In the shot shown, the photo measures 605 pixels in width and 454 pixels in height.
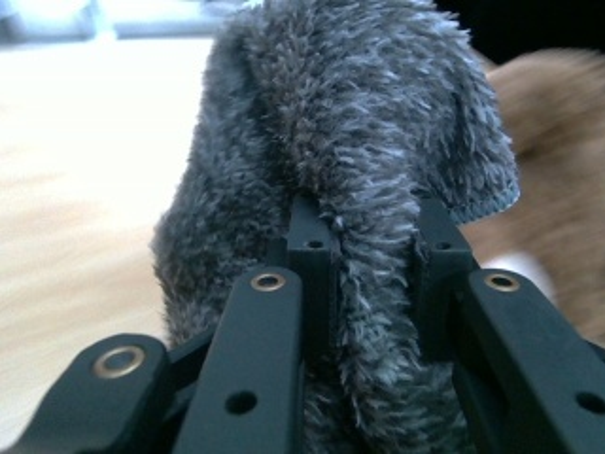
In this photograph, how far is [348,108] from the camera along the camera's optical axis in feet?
0.31

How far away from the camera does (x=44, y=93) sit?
1.131 ft

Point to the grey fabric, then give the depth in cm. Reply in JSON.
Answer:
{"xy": [350, 142], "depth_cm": 9.4}

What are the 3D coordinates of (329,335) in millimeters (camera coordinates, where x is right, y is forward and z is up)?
(6, 87, -23)

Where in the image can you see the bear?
(570,142)

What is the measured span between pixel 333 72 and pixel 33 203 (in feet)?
0.82

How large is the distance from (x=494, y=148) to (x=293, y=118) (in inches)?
1.97

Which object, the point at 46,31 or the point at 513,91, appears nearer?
the point at 513,91

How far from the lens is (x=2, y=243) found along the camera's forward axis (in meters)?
0.25

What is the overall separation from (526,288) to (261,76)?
0.263 feet

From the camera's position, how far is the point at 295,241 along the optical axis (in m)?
0.09

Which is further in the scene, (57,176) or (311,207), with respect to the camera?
(57,176)

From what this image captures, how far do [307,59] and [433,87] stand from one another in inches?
1.22

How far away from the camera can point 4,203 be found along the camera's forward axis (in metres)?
0.27

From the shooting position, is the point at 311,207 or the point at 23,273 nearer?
the point at 311,207

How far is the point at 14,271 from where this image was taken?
238mm

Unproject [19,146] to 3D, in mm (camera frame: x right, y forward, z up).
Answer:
(-196, 301, 56)

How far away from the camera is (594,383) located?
0.05 meters

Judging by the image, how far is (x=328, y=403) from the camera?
0.09 m
